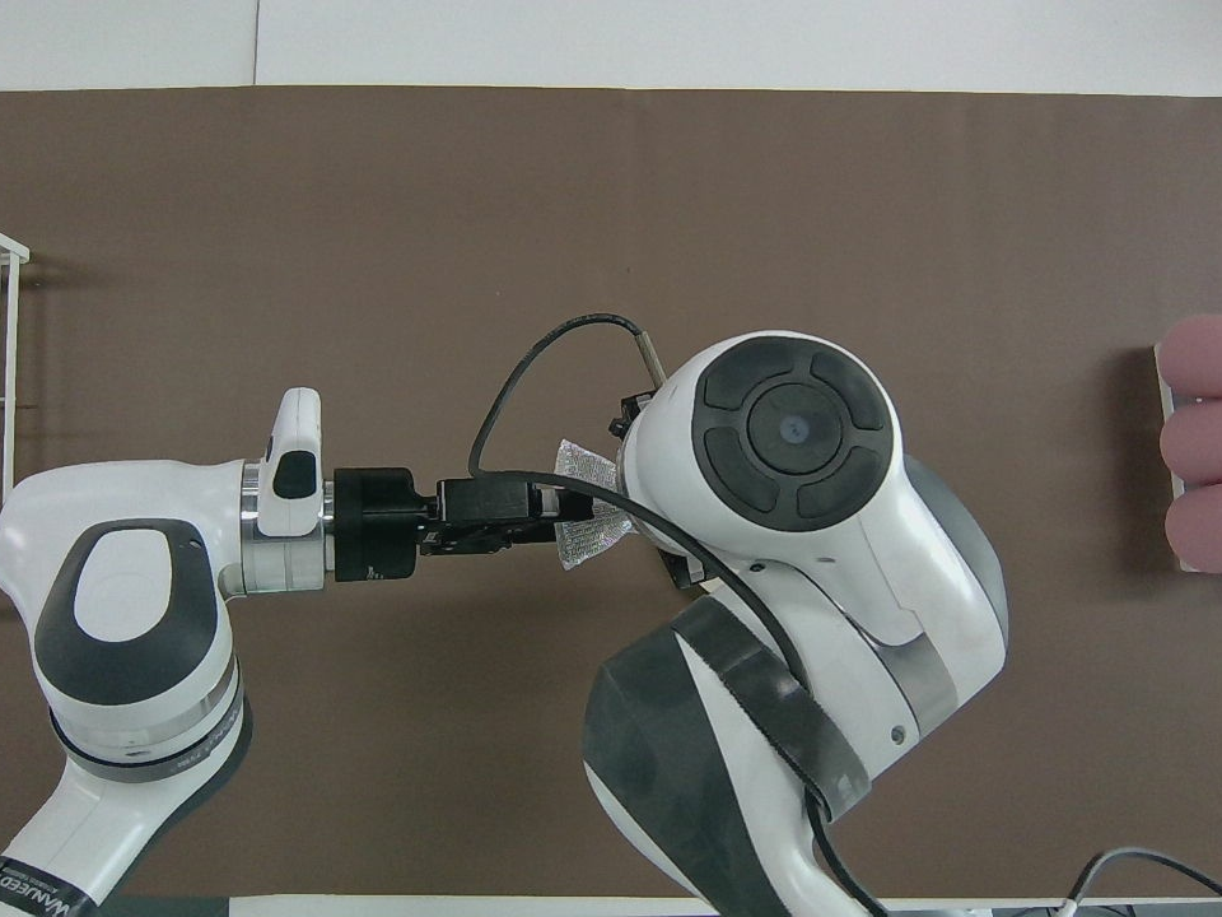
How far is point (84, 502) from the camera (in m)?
0.495
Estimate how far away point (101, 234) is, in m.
0.882
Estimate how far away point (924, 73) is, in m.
0.906
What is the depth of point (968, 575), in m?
0.328
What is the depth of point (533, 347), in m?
0.870
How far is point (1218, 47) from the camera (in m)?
0.909
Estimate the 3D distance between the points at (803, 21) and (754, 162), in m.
0.168
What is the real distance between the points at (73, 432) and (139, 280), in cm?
16.4
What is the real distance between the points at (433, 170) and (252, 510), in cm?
49.5
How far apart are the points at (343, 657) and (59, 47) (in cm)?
70.6
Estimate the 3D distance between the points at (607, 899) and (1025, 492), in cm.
55.7
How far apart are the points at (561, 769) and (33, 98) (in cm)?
87.1
